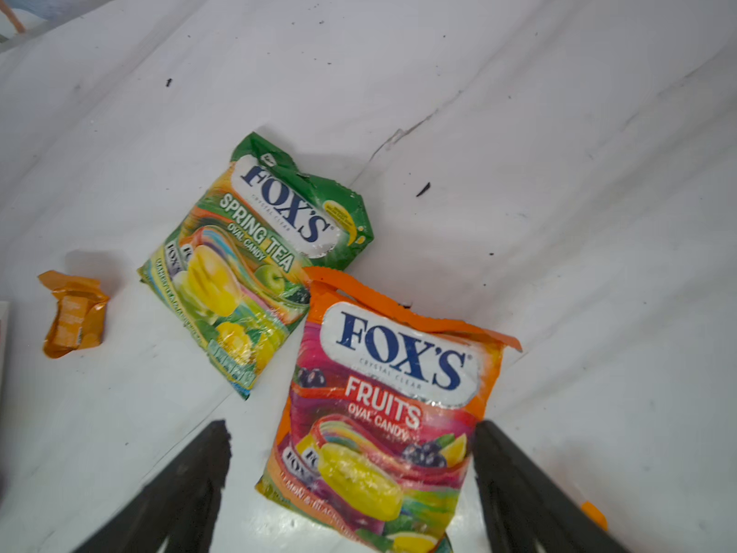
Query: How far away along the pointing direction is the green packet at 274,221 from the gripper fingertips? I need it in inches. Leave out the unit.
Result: 5.8
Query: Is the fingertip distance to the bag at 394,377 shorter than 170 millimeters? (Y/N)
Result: Y.
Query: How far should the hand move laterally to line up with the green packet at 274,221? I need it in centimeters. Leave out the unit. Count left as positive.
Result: 5.5
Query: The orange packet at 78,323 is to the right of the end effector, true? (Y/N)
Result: N.
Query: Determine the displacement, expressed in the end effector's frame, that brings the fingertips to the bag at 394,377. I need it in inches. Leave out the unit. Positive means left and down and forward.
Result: [-0.9, 1.6, 2.6]
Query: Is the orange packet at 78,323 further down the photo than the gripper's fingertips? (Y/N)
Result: N.
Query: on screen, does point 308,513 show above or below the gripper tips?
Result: Below.
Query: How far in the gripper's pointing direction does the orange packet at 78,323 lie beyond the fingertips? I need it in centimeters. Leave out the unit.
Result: 15.2
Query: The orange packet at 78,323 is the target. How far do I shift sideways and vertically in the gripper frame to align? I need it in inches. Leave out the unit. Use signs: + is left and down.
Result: [9.2, 2.9]
